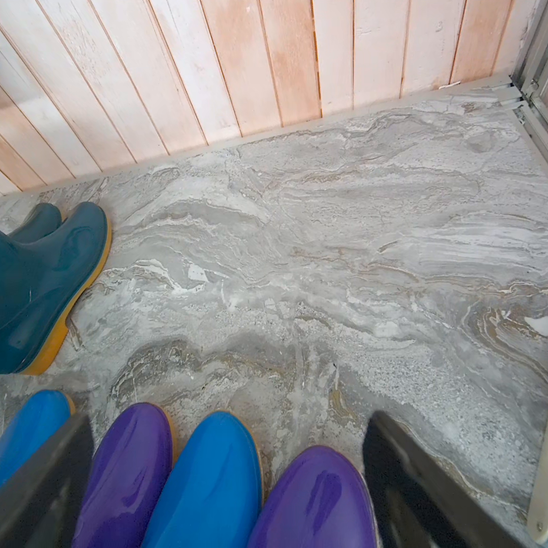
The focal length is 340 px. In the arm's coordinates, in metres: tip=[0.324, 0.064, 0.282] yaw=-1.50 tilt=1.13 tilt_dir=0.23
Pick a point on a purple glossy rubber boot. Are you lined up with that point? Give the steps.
Purple glossy rubber boot: pixel (319, 506)
Going straight down, the gripper lands at: (324, 483)
Gap right in the picture ≈ -0.006 m
Gap up in the picture ≈ -0.014 m
Picture right, in the arm's axes = (cos(yaw), sin(yaw)) = (cos(-1.50), sin(-1.50)) = (0.071, -0.997)
Picture up, in the arm's axes = (-sin(yaw), cos(yaw)) = (0.997, 0.071)
Move = gap right × picture right + gap up × picture up = -0.006 × (0.071, -0.997) + (-0.014) × (0.997, 0.071) = (-0.014, 0.005) m
Goal = tip + move = (0.324, 0.064) + (-0.014, 0.005) = (0.310, 0.069) m
Distance to move = √((-0.014)² + 0.005²) = 0.015 m
Lined up (within 0.02 m)? 0.015 < 0.02, so yes
